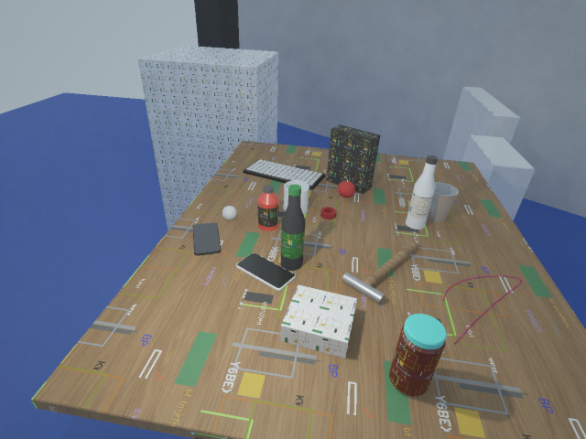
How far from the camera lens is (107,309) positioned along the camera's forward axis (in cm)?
81.7

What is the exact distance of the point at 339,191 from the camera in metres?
1.290

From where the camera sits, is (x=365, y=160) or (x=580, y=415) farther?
(x=365, y=160)

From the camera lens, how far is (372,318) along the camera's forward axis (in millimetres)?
824

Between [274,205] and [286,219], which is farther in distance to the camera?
[274,205]

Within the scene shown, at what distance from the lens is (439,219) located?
117.6cm

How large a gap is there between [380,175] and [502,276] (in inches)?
25.50

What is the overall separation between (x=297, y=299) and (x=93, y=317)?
1610 mm

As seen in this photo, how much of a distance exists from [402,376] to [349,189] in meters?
0.732

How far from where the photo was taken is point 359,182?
1.328m

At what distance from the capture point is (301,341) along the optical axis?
0.744 metres

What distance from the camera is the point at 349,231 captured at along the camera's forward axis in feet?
3.680

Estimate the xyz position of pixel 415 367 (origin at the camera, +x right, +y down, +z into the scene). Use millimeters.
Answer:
(209, 253, 621)

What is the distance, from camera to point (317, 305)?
788 mm

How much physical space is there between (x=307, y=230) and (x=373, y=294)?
0.327 m

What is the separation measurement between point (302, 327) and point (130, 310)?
0.394m

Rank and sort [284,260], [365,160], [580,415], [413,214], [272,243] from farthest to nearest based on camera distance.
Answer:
[365,160], [413,214], [272,243], [284,260], [580,415]

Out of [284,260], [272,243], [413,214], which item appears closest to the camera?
[284,260]

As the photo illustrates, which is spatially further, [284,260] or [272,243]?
[272,243]

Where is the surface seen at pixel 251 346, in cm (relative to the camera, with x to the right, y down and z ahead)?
(-8.6, 26.1, 74.8)

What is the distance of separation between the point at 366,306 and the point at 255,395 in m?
0.331

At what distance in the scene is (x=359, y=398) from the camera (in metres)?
0.661

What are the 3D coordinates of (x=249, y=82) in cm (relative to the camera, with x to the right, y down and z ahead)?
(-21.1, -66.5, 176.6)
